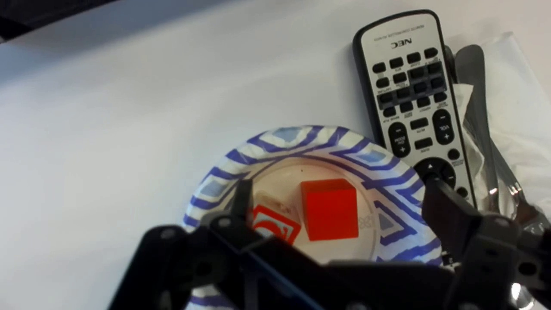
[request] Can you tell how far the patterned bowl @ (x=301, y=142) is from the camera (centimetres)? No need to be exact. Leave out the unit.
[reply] 17
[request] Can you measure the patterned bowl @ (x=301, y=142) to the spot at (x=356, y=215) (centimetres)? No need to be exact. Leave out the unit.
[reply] 6
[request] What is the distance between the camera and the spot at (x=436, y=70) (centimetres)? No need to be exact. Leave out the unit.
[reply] 19
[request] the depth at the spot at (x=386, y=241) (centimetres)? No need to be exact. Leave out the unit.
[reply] 20
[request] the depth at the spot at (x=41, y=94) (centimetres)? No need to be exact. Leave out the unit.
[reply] 19
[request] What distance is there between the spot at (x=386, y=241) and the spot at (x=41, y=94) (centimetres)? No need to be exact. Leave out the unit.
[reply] 23
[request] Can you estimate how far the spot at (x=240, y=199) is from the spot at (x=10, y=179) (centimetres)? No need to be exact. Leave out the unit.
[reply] 16
